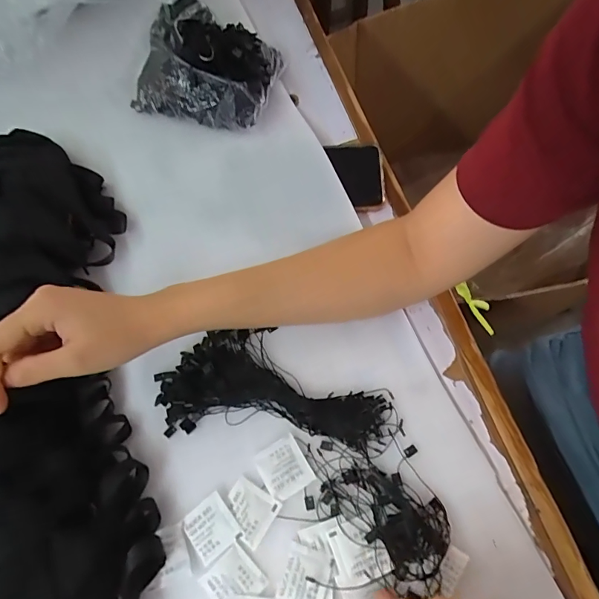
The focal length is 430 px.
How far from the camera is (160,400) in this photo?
38.4 cm

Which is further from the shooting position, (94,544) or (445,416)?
(445,416)

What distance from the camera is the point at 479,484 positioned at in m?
0.35

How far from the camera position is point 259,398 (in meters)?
0.38

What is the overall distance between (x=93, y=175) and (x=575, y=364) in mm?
530

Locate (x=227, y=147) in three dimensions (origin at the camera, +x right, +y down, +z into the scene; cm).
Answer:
(-7.6, -16.2, 45.4)

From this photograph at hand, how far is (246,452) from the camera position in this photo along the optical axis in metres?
0.37

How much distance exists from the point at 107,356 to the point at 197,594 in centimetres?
19.8

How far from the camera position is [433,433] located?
0.36 metres

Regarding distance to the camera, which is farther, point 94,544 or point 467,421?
point 467,421

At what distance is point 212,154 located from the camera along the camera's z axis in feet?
1.53

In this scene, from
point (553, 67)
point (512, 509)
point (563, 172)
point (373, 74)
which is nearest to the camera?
point (553, 67)

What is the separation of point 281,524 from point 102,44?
1.726 feet

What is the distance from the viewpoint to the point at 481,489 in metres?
0.34

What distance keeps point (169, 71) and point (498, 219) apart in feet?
1.21

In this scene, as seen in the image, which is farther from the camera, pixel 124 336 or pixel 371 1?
pixel 371 1

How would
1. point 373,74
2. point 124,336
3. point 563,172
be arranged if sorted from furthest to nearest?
point 373,74, point 124,336, point 563,172

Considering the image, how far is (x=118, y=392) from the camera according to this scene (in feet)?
1.29

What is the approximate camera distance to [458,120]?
1.10 m

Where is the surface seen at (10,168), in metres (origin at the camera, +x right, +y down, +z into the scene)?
(-0.257, -0.117, 0.385)

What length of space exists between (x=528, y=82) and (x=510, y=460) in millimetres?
284

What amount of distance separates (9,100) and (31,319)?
341 mm

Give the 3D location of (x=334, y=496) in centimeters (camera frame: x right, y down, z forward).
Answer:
(2.8, 16.0, 34.8)
